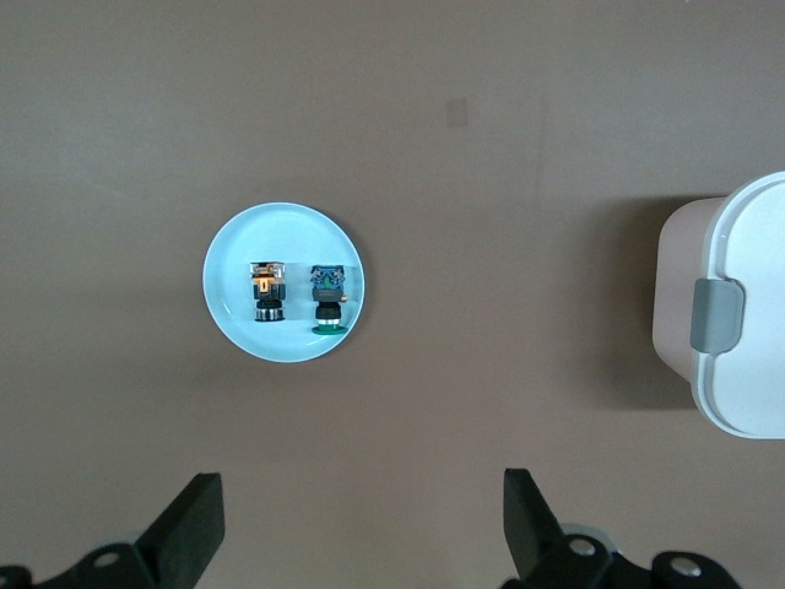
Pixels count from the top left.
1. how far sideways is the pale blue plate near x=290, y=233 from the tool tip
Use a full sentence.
The sideways correction needed to align the end effector with the pale blue plate near x=290, y=233 is 4.4 in to the left.
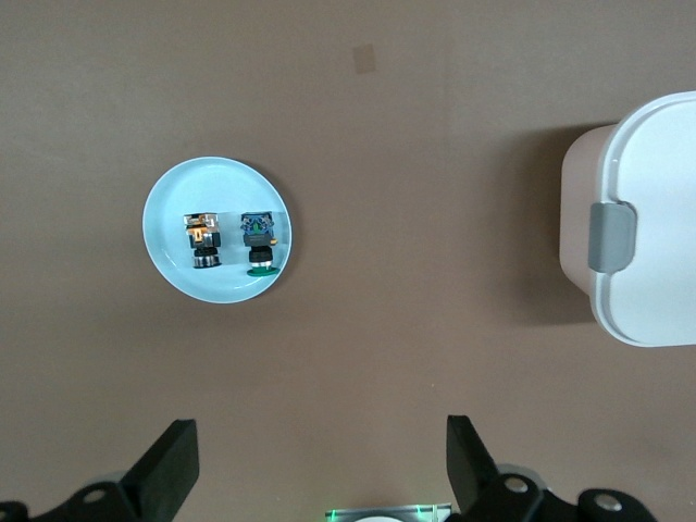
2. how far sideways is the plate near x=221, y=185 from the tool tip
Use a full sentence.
The sideways correction needed to align the end effector with the plate near x=221, y=185 is 6.0 in to the left.
